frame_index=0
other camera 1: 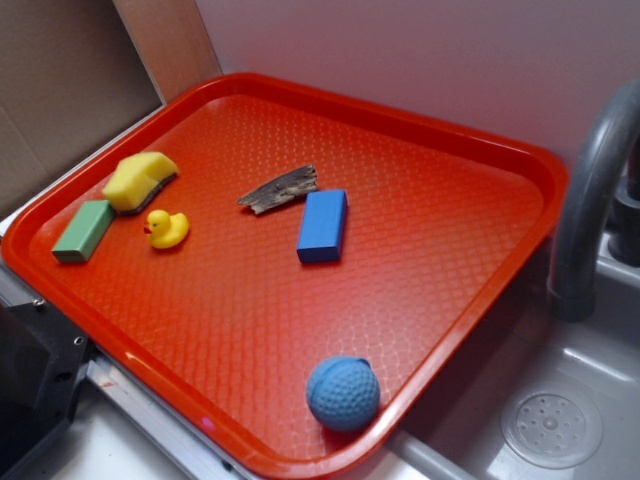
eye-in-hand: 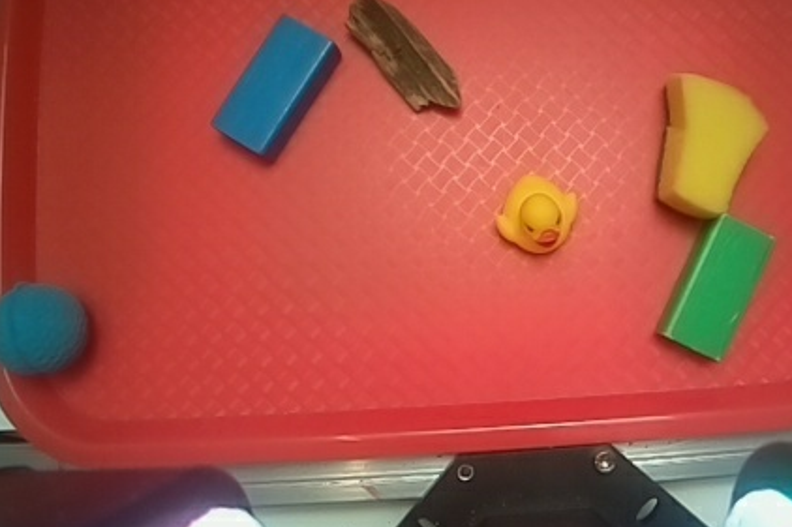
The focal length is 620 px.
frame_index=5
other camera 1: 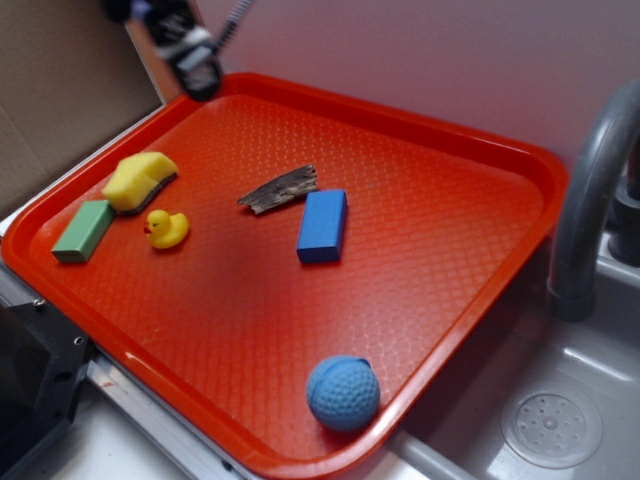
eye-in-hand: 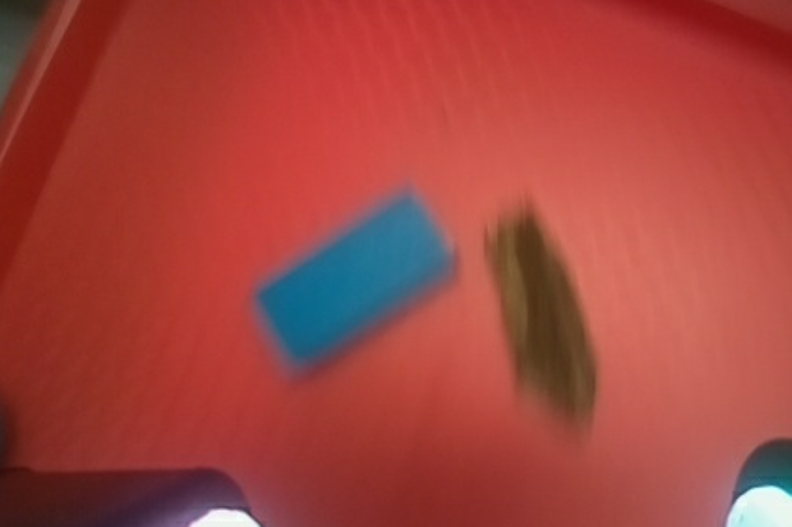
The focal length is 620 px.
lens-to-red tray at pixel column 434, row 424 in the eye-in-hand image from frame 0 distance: 0.27m.
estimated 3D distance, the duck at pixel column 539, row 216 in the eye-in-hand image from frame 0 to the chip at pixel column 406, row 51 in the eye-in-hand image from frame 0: 0.10m.
